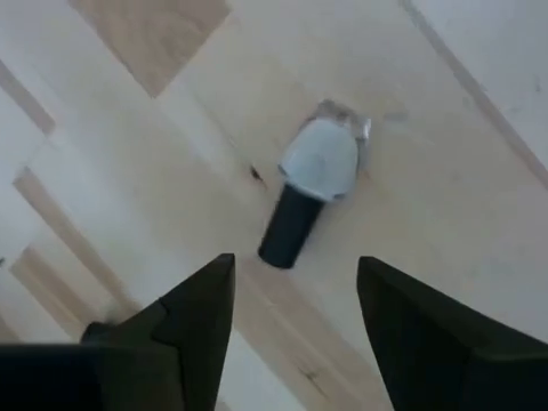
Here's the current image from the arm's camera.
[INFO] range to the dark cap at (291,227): 13.3 centimetres.
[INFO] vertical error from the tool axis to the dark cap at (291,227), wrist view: Up 0.2 centimetres.
